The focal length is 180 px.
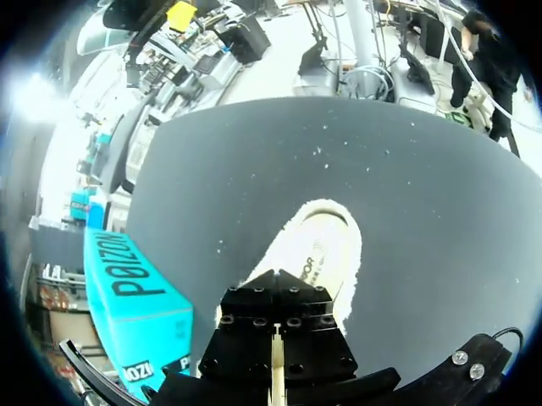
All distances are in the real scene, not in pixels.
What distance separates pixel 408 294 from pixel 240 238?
0.22 m

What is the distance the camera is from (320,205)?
0.16m

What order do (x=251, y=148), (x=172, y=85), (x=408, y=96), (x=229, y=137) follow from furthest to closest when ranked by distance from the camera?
(x=172, y=85) > (x=408, y=96) > (x=229, y=137) > (x=251, y=148)

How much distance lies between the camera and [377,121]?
0.612 ft

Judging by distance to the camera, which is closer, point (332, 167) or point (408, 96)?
point (332, 167)

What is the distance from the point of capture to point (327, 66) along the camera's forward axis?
0.75 metres

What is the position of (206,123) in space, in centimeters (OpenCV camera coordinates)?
(-15.4, -18.1, 32.5)

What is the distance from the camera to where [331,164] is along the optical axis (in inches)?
7.95

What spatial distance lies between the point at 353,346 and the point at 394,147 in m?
0.24

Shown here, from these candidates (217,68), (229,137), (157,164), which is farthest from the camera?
(217,68)

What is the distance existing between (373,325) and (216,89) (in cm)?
214.1

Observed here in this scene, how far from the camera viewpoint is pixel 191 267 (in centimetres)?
26.3

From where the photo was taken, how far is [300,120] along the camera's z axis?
232 millimetres

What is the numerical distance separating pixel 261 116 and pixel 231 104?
0.10m

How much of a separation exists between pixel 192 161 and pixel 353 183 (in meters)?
0.29

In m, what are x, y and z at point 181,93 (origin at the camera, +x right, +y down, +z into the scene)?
(-1.236, -1.479, 1.666)

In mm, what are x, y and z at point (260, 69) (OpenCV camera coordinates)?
(-198, -1500, 1476)

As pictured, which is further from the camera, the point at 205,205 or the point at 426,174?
the point at 205,205

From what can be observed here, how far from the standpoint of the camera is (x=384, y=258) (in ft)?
0.52

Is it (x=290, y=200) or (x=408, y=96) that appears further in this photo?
(x=408, y=96)

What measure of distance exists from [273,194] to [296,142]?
0.250 ft

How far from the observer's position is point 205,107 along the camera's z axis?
1523mm

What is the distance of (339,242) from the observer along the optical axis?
145 mm
